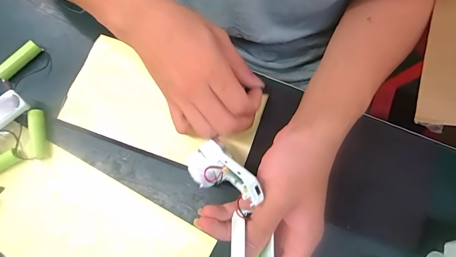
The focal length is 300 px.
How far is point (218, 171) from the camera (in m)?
0.241
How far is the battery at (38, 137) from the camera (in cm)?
30.2
